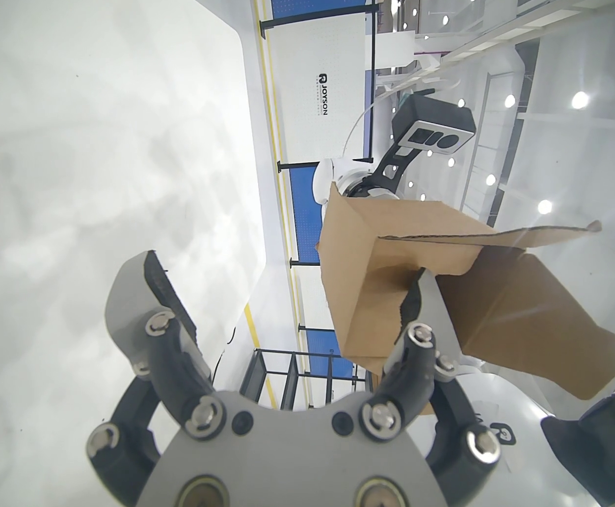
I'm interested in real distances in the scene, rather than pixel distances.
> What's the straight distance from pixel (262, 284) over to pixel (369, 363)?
The 3D distance between pixel (262, 284) and pixel (369, 363) comes to 2.37 metres.
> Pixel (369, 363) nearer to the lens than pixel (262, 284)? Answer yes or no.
Yes
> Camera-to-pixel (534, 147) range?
The distance from the camera to pixel (534, 147) is 3.42 metres.
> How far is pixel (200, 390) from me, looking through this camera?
Pixel (200, 390) sits 0.06 metres from the camera.
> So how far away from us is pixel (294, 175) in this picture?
Relative to the camera, pixel (294, 175) sits at a depth of 3.01 metres.
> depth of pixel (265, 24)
Relative to the camera, pixel (265, 24) sits at a depth of 2.26 metres.
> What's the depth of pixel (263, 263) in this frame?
The camera is separated from pixel (263, 263) by 0.75 metres.
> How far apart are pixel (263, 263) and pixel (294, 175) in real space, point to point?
From pixel (263, 263) to pixel (294, 175) it is 2.48 metres.
